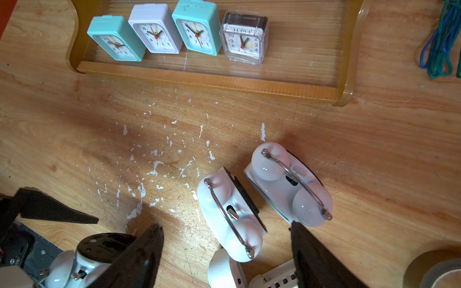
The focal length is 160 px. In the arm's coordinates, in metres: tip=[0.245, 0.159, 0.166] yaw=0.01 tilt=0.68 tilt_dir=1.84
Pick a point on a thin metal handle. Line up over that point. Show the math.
Thin metal handle: pixel (250, 251)
Where the gripper would land: (240, 209)
Error right in the image ≈ 0.011 m
Error up in the image ≈ -0.030 m
Image right, in the arm's axes = (cos(yaw), sin(yaw)) = (cos(0.01), sin(0.01)) = (1.000, 0.010)
Image up, in the arm's axes = (-sin(yaw), cos(yaw)) = (-0.010, 1.000)
Move = error right × image right + error up × image up = 0.011 × (1.000, 0.010) + (-0.030) × (-0.010, 1.000) = (0.011, -0.030) m
Target = tip + move = (0.245, 0.159) + (0.011, -0.030) = (0.256, 0.129) m
Distance to move = √(0.011² + (-0.030)²) = 0.032 m
Lined up before moving (within 0.02 m)? 0.032 ≥ 0.02, so no
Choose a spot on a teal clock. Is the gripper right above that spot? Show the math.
Teal clock: pixel (111, 31)
Where the gripper would land: (240, 209)
Error right in the image ≈ -0.196 m
Error up in the image ≈ 0.229 m
Image right, in the arm's axes = (cos(yaw), sin(yaw)) = (cos(0.01), sin(0.01)) = (1.000, 0.010)
Image up, in the arm's axes = (-sin(yaw), cos(yaw)) = (-0.010, 1.000)
Move = error right × image right + error up × image up = -0.196 × (1.000, 0.010) + 0.229 × (-0.010, 1.000) = (-0.198, 0.227) m
Target = tip + move = (0.245, 0.159) + (-0.198, 0.227) = (0.047, 0.386) m
Distance to move = √((-0.198)² + 0.227²) = 0.301 m
Lined up (within 0.02 m)? 0.301 ≥ 0.02, so no
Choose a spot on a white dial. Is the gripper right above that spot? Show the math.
White dial: pixel (196, 30)
Where the gripper would land: (240, 209)
Error right in the image ≈ -0.065 m
Error up in the image ≈ 0.222 m
Image right, in the arm's axes = (cos(yaw), sin(yaw)) = (cos(0.01), sin(0.01)) = (1.000, 0.010)
Image up, in the arm's axes = (-sin(yaw), cos(yaw)) = (-0.010, 1.000)
Move = error right × image right + error up × image up = -0.065 × (1.000, 0.010) + 0.222 × (-0.010, 1.000) = (-0.067, 0.221) m
Target = tip + move = (0.245, 0.159) + (-0.067, 0.221) = (0.178, 0.380) m
Distance to move = √((-0.067)² + 0.221²) = 0.231 m
Lined up (within 0.02 m)? 0.231 ≥ 0.02, so no
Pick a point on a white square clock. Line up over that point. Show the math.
White square clock: pixel (151, 21)
Where the gripper would land: (240, 209)
Error right in the image ≈ -0.127 m
Error up in the image ≈ 0.232 m
Image right, in the arm's axes = (cos(yaw), sin(yaw)) = (cos(0.01), sin(0.01)) = (1.000, 0.010)
Image up, in the arm's axes = (-sin(yaw), cos(yaw)) = (-0.010, 1.000)
Move = error right × image right + error up × image up = -0.127 × (1.000, 0.010) + 0.232 × (-0.010, 1.000) = (-0.129, 0.231) m
Target = tip + move = (0.245, 0.159) + (-0.129, 0.231) = (0.116, 0.390) m
Distance to move = √((-0.129)² + 0.231²) = 0.265 m
Lined up before moving (within 0.02 m)? 0.265 ≥ 0.02, so no
